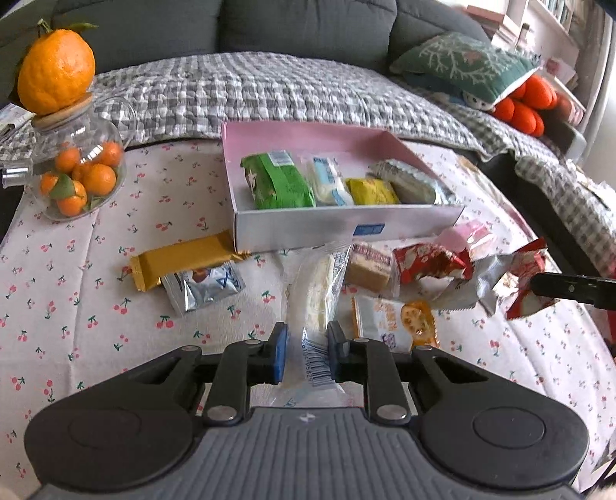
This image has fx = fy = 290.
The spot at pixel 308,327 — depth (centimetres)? In camera coordinates, the spot at pixel 308,327 has a depth of 13.2 cm.
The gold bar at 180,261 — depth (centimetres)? In camera coordinates, the gold bar at 180,261 has a depth of 22.0 cm.
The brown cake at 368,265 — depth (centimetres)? In camera coordinates, the brown cake at 368,265 has a depth of 22.8 cm.
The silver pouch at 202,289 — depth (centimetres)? In camera coordinates, the silver pouch at 202,289 has a depth of 20.4 cm.
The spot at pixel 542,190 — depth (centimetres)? In camera coordinates, the spot at pixel 542,190 has a depth of 51.3 cm.
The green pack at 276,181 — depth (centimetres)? In camera coordinates, the green pack at 276,181 has a depth of 25.2 cm.
